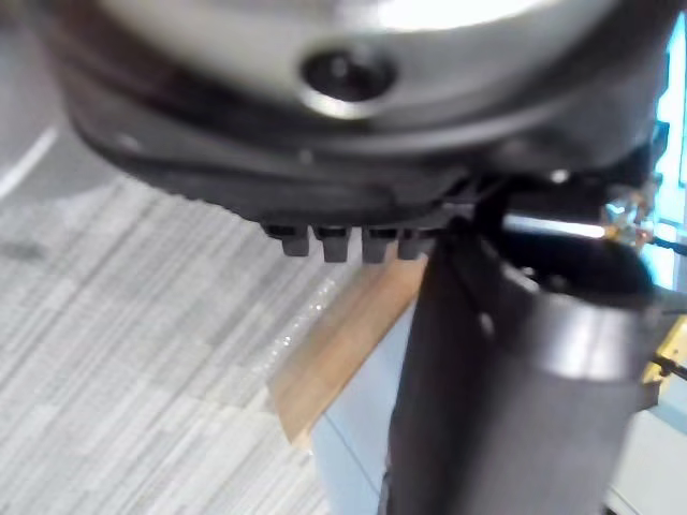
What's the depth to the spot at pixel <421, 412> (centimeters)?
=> 6.5cm
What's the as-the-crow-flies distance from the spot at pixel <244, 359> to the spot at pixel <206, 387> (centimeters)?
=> 12.3cm
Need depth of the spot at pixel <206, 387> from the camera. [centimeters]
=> 87.9cm
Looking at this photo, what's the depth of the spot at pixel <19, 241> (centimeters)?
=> 59.3cm
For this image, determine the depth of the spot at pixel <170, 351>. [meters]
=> 0.800m
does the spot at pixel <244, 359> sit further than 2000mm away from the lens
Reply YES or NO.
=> NO
